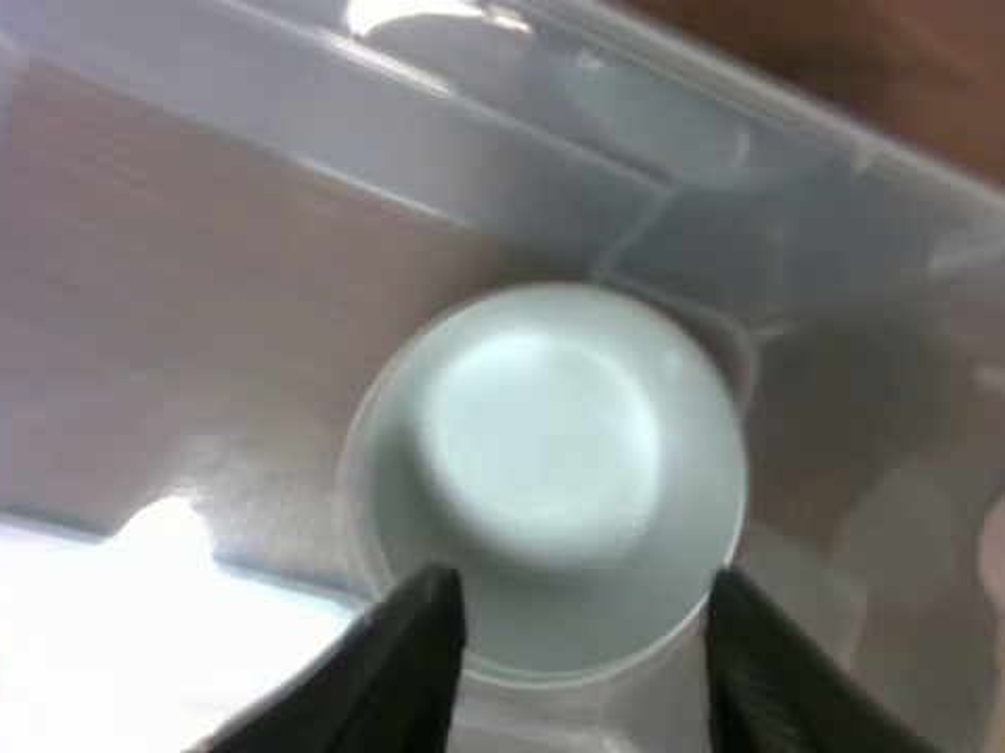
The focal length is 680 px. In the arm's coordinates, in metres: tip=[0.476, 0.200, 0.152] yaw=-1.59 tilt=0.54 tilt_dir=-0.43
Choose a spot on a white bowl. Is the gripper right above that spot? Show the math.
White bowl: pixel (543, 463)
Going straight down, the gripper lands at: (477, 499)
Gap right in the picture ≈ 0.022 m
Gap up in the picture ≈ 0.012 m
Picture right, in the arm's axes = (cos(yaw), sin(yaw)) = (cos(-1.59), sin(-1.59)) = (-0.019, -1.000)
Picture up, in the arm's axes = (-sin(yaw), cos(yaw)) = (1.000, -0.019)
Move = gap right × picture right + gap up × picture up = 0.022 × (-0.019, -1.000) + 0.012 × (1.000, -0.019) = (0.012, -0.022) m
Goal = tip + move = (0.476, 0.200) + (0.012, -0.022) = (0.488, 0.178) m
Distance to move = √(0.012² + (-0.022)²) = 0.025 m
Lined up (within 0.02 m)? 0.025 ≥ 0.02, so no
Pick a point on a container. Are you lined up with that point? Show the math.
Container: pixel (231, 178)
Going straight down, the gripper lands at: (477, 499)
Gap right in the picture ≈ -0.084 m
Gap up in the picture ≈ 0.106 m
Picture right, in the arm's axes = (cos(yaw), sin(yaw)) = (cos(-1.59), sin(-1.59)) = (-0.019, -1.000)
Picture up, in the arm's axes = (-sin(yaw), cos(yaw)) = (1.000, -0.019)
Move = gap right × picture right + gap up × picture up = -0.084 × (-0.019, -1.000) + 0.106 × (1.000, -0.019) = (0.108, 0.082) m
Goal = tip + move = (0.476, 0.200) + (0.108, 0.082) = (0.584, 0.282) m
Distance to move = √(0.108² + 0.082²) = 0.136 m
Lined up (within 0.02 m)? 0.136 ≥ 0.02, so no
